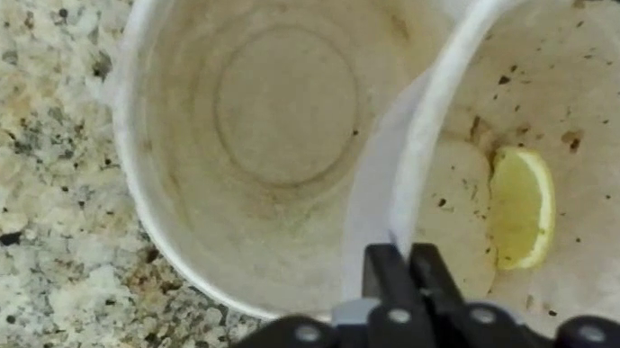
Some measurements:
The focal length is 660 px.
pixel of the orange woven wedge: orange woven wedge not found
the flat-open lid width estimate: not in this picture
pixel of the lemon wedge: (524,209)
